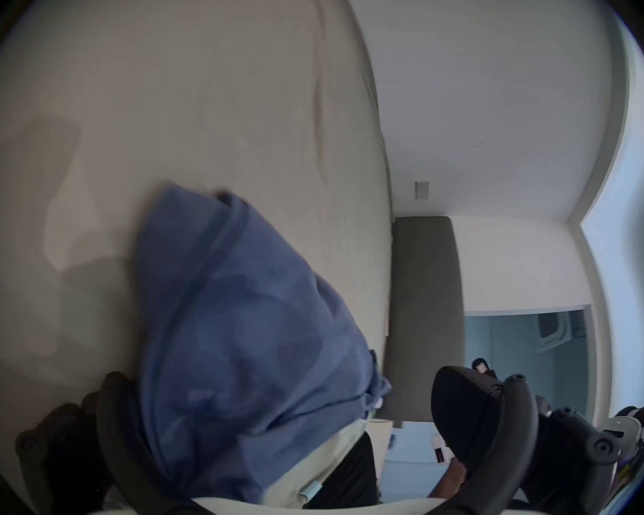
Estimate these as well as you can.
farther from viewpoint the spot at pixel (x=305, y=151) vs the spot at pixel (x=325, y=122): the spot at pixel (x=325, y=122)
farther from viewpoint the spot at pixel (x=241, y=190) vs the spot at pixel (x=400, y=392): the spot at pixel (x=400, y=392)
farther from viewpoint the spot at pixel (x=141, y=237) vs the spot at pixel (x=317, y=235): the spot at pixel (x=317, y=235)
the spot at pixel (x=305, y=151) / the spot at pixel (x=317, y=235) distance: 87 mm
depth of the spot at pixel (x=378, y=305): 762 mm
